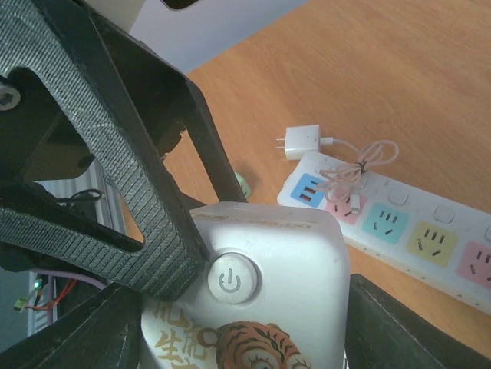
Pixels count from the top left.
pos of the white power strip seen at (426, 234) relative to cam, x right, y down, z forward, in cm (17.0, 4.9, 27.7)
Estimate the camera-relative 3D coordinates of the white plug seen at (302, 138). Units: cm. Axes: x right, y down, z forward. (7.4, -5.4, 37.8)
